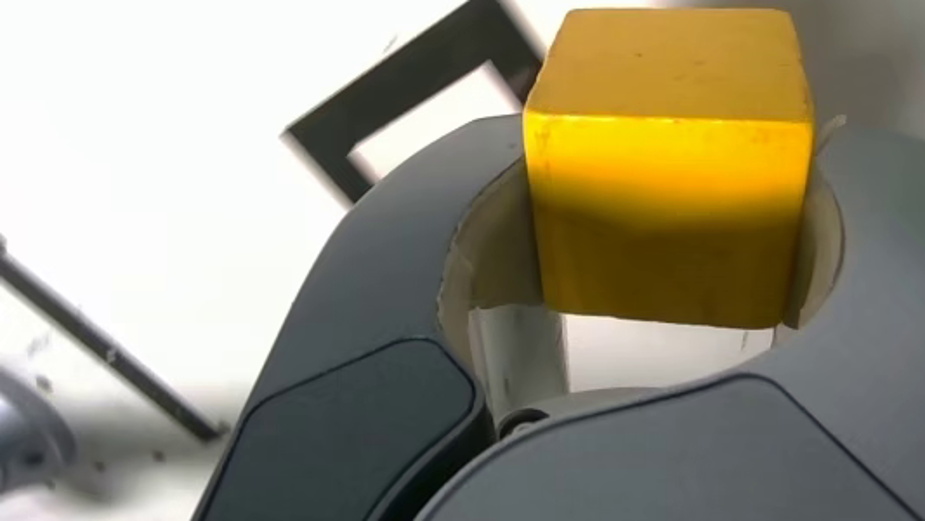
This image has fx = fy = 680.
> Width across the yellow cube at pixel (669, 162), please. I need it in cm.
~3.9 centimetres
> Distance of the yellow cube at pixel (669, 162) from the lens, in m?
~0.093 metres
